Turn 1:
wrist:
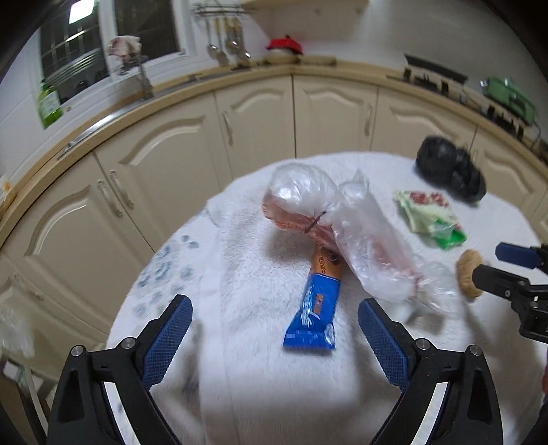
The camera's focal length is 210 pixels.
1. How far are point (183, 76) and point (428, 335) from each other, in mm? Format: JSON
{"answer_mm": 1412}
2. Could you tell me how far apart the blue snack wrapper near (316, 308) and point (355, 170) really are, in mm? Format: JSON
{"answer_mm": 220}
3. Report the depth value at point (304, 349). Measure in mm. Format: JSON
{"answer_mm": 144}
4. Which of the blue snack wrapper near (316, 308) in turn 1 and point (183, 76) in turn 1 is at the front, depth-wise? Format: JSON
{"answer": "blue snack wrapper near (316, 308) in turn 1"}
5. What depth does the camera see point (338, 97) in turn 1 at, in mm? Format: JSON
{"answer_mm": 767}
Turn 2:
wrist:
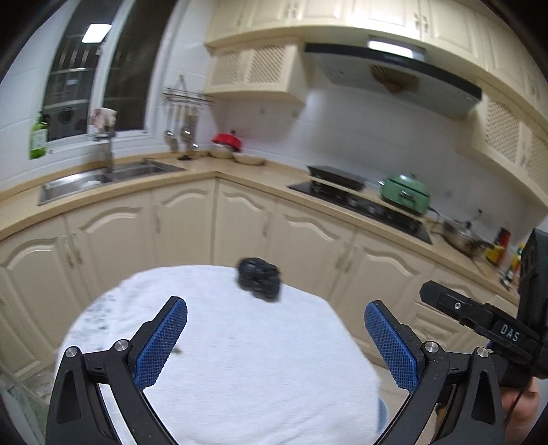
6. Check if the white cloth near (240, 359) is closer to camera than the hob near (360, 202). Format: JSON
{"answer": true}
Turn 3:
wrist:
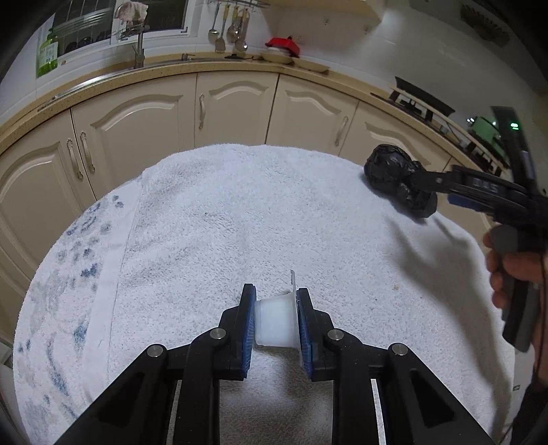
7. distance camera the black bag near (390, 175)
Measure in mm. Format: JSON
{"answer_mm": 182}
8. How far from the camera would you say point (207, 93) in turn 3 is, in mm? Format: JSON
{"answer_mm": 608}
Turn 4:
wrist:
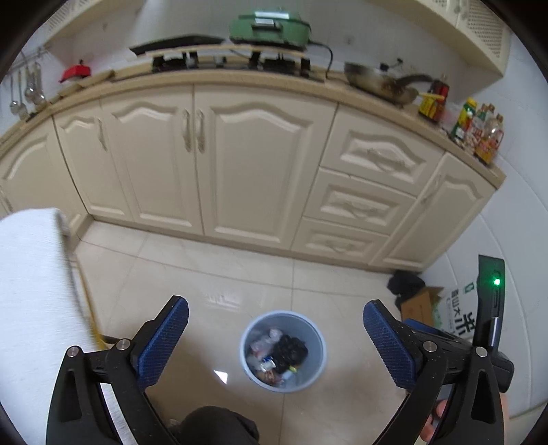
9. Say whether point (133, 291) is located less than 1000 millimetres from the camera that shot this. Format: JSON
{"answer": true}
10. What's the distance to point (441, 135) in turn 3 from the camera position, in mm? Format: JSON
{"answer_mm": 499}
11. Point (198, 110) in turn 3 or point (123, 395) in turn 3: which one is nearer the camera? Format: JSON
{"answer": "point (123, 395) in turn 3"}
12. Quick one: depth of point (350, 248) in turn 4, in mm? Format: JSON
{"answer_mm": 751}
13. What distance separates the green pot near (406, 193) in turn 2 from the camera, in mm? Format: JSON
{"answer_mm": 878}
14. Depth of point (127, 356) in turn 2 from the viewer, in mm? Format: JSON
{"answer_mm": 62}
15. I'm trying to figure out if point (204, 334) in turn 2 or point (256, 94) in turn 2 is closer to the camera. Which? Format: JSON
{"answer": "point (204, 334) in turn 2"}
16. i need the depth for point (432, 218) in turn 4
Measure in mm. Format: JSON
{"answer_mm": 590}
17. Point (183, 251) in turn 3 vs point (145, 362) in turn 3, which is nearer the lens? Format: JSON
{"answer": "point (145, 362) in turn 3"}
